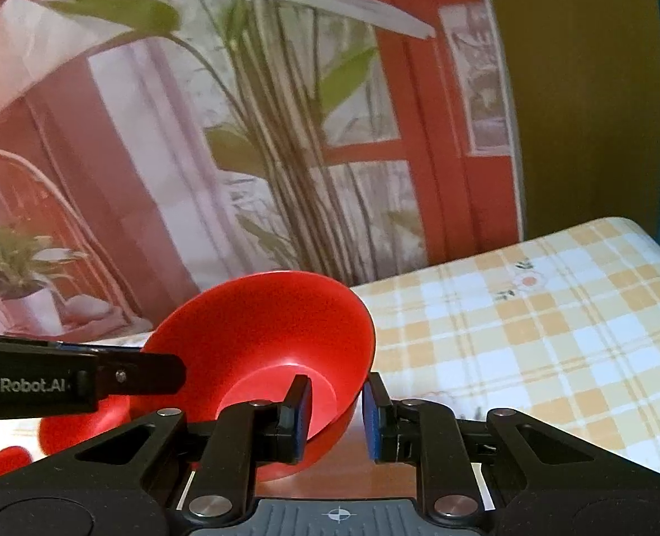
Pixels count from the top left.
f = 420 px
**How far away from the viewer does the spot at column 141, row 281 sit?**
59.8 centimetres

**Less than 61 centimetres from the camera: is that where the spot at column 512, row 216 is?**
yes

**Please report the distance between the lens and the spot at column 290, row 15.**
37.8 centimetres

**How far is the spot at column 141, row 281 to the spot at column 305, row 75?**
39.2 centimetres

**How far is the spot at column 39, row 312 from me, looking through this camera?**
66.2 centimetres

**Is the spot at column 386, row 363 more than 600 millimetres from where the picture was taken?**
no

